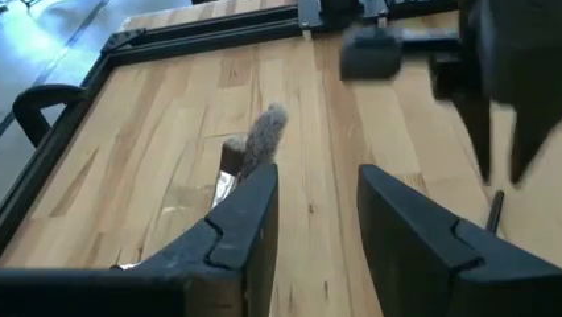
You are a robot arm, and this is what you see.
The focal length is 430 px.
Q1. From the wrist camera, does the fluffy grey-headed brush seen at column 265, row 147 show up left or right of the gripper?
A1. Left!

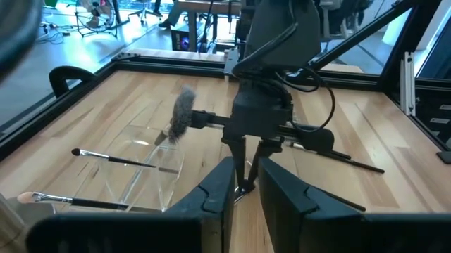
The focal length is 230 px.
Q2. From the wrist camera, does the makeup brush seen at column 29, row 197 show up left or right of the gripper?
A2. Left!

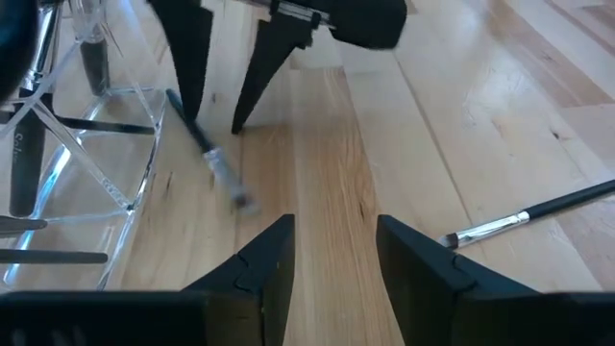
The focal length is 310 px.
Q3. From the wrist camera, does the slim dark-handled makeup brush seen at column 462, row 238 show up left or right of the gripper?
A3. Right!

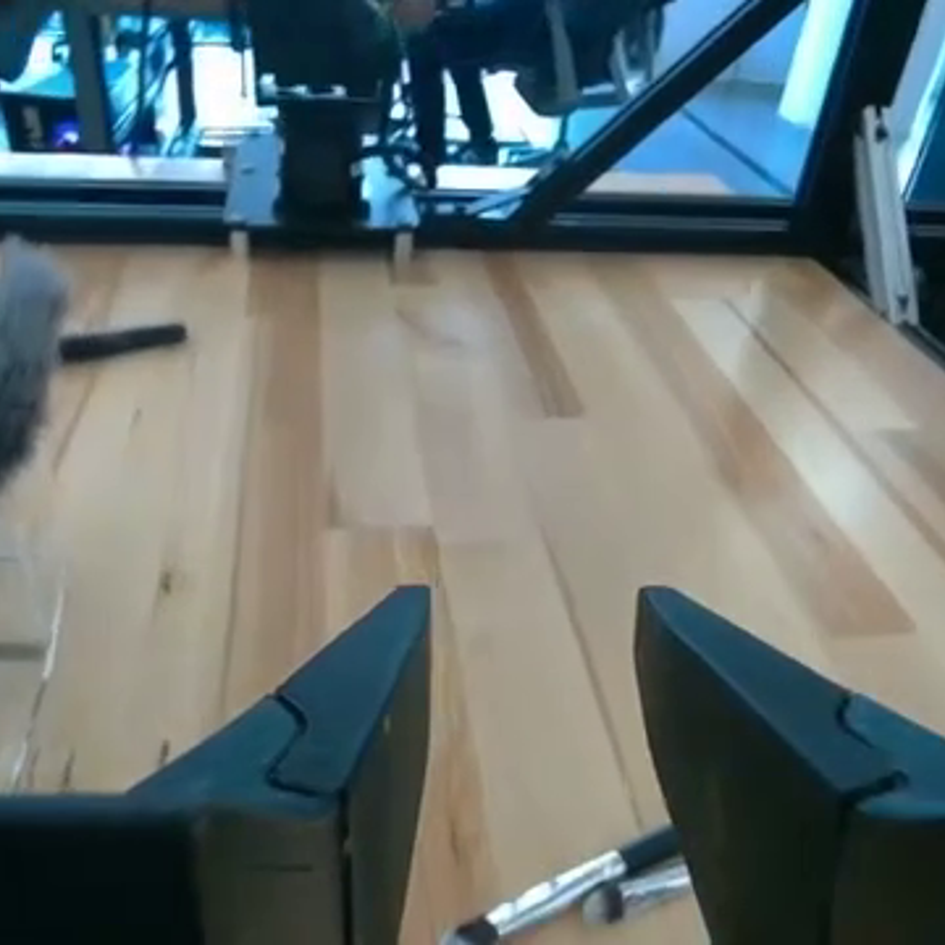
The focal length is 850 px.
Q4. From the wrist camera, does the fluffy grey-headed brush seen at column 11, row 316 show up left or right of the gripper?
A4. Left!

